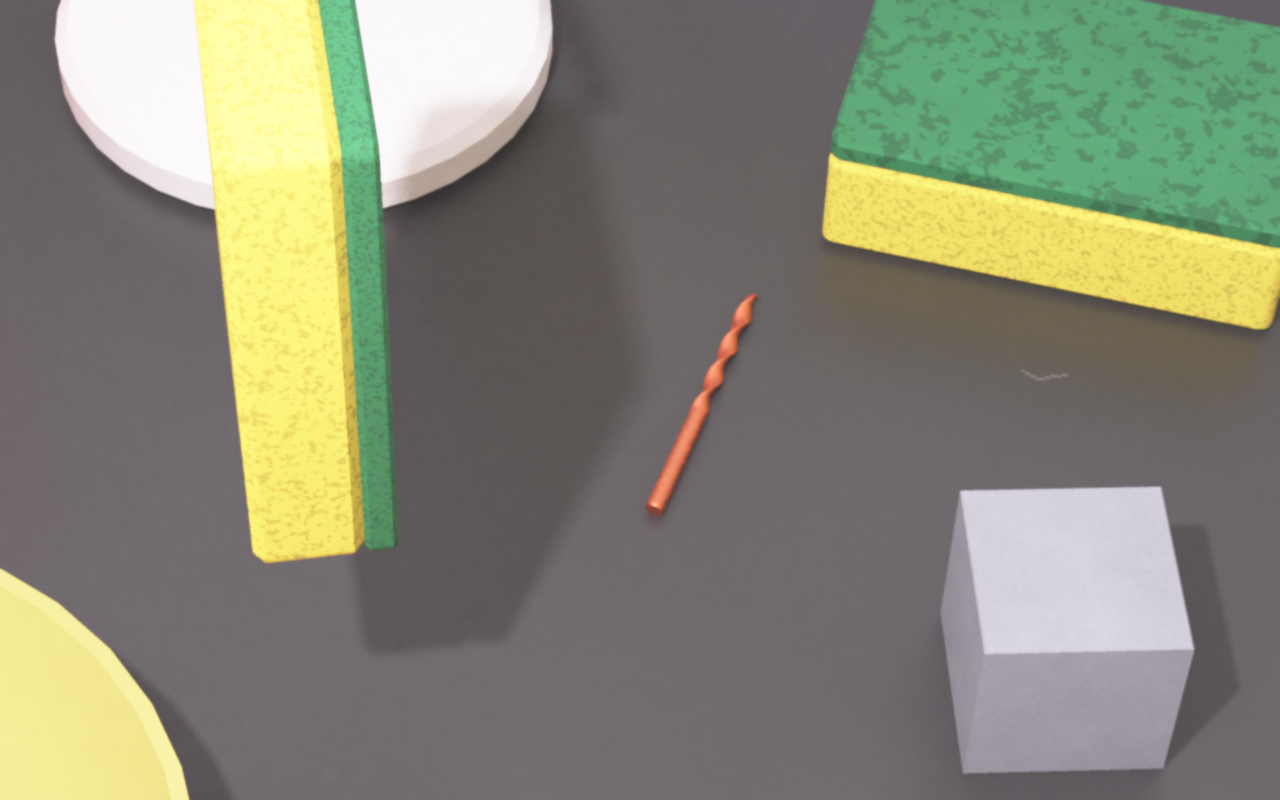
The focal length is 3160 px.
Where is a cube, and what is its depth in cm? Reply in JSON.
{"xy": [1064, 629], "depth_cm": 60.9}
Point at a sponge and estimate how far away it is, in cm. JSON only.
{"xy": [302, 271], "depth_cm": 50.2}
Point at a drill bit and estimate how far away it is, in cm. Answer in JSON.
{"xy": [697, 413], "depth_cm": 69.2}
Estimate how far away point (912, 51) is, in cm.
72.8
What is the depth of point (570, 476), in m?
0.68
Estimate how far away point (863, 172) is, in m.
0.71
